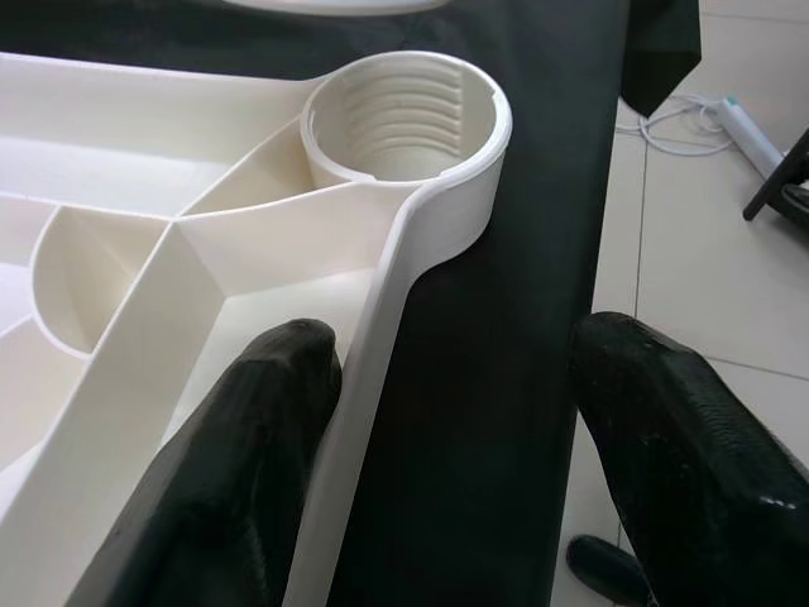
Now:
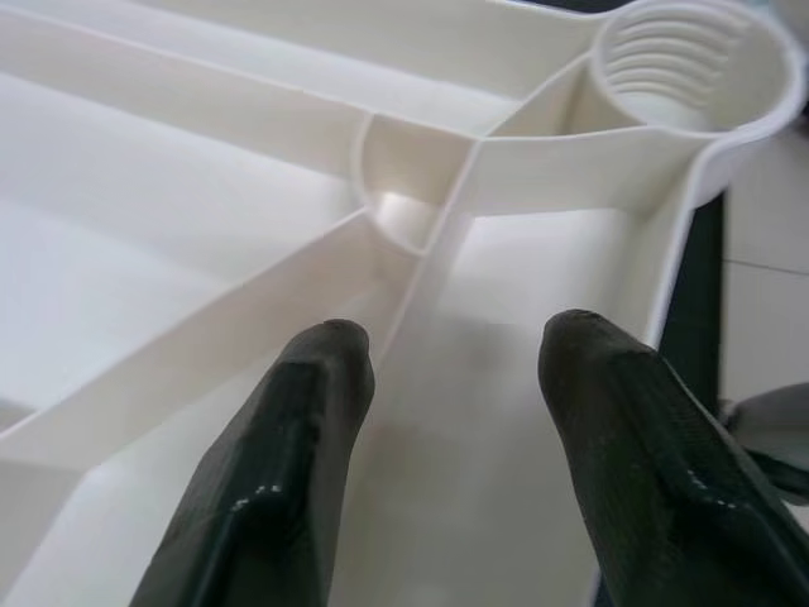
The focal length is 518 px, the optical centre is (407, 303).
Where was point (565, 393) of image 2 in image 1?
on the gripper
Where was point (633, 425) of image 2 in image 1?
on the gripper
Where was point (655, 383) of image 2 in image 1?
on the gripper
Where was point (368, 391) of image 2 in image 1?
on the gripper
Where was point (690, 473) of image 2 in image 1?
on the gripper
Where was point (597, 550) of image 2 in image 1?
on the gripper
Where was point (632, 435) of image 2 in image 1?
on the gripper
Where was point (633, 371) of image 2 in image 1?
on the gripper
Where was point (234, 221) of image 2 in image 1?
out of view
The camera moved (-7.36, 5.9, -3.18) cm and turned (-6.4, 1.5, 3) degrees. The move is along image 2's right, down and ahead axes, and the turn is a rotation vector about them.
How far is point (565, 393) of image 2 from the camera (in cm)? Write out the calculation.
Same point in image 1: it moves with the camera, so can't triangulate
Estimated depth: about 8.8 cm
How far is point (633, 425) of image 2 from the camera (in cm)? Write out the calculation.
Same point in image 1: it moves with the camera, so can't triangulate
Estimated depth: about 6.3 cm
